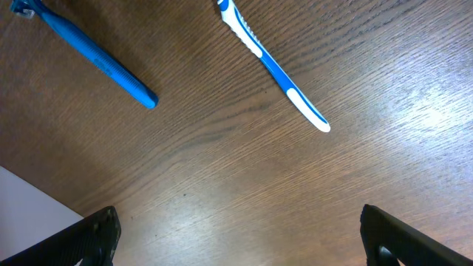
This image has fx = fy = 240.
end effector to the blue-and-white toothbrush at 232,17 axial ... 3.8 in
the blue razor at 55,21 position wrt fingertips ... 4.8 in left, 2.9 in up, 4.1 in forward
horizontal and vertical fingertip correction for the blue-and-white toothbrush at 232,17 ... 0.1 in left, 2.9 in up
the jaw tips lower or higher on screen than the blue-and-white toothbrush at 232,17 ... lower
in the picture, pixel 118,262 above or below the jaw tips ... below
